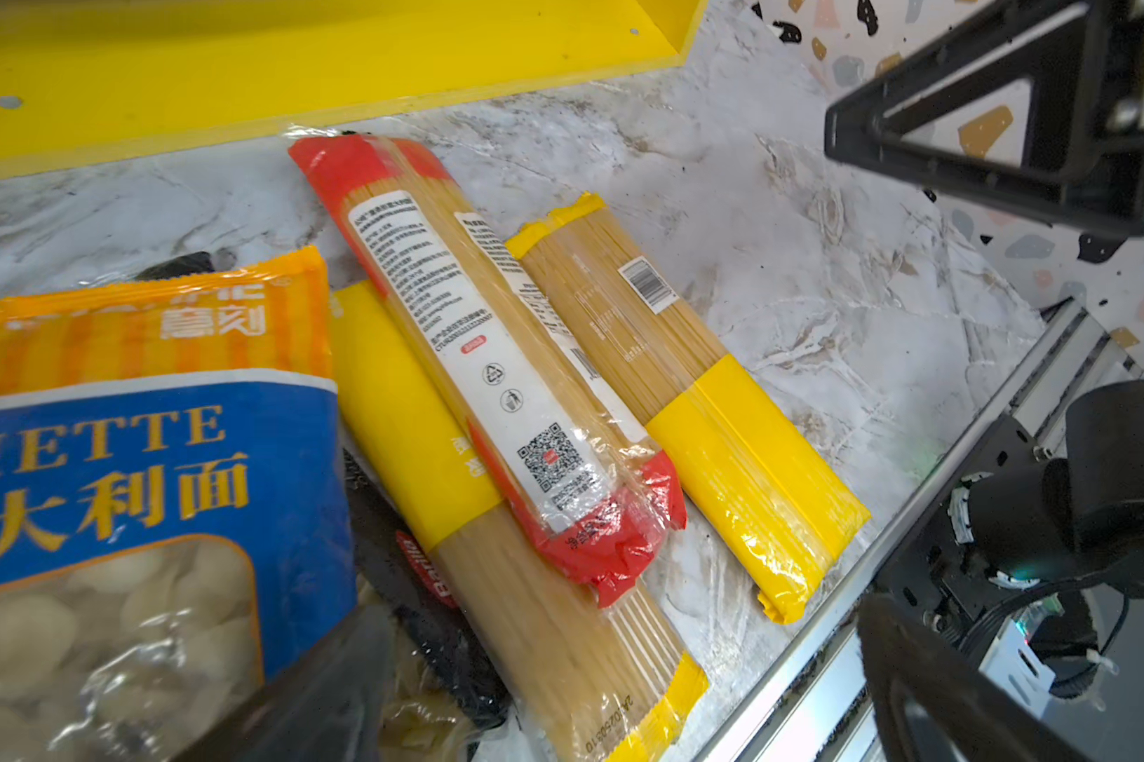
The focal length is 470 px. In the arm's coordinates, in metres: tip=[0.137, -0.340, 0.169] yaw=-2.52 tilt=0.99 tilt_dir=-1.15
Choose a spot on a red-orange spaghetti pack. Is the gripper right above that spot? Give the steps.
Red-orange spaghetti pack: at (586, 479)
Spot straight below the gripper: (535, 638)
Error right in the picture ≈ 0.018 m
Error up in the picture ≈ 0.062 m
Picture right, in the arm's axes = (cos(yaw), sin(yaw)) = (cos(-2.52), sin(-2.52)) = (-0.813, -0.582)
Picture up, in the arm's axes = (-sin(yaw), cos(yaw)) = (0.582, -0.813)
Move = error right · picture right + error up · picture up = 0.018 · (-0.813, -0.582) + 0.062 · (0.582, -0.813) = (0.021, -0.061) m
New position = tip + move = (0.137, -0.340) + (0.021, -0.061) = (0.158, -0.401) m
Distance to move = √(0.021² + (-0.061)²) = 0.065 m
Lined up (within 0.02 m)? 0.065 ≥ 0.02, so no
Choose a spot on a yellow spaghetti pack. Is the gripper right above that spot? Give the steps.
Yellow spaghetti pack: at (787, 518)
Spot straight below the gripper: (535, 638)
Error right in the picture ≈ 0.140 m
Error up in the picture ≈ 0.055 m
Picture right, in the arm's axes = (cos(yaw), sin(yaw)) = (cos(-2.52), sin(-2.52)) = (-0.813, -0.582)
Picture up, in the arm's axes = (-sin(yaw), cos(yaw)) = (0.582, -0.813)
Move = error right · picture right + error up · picture up = 0.140 · (-0.813, -0.582) + 0.055 · (0.582, -0.813) = (-0.082, -0.126) m
New position = tip + move = (0.137, -0.340) + (-0.082, -0.126) = (0.055, -0.466) m
Distance to move = √((-0.082)² + (-0.126)²) = 0.150 m
Lined up (within 0.02 m)? 0.150 ≥ 0.02, so no
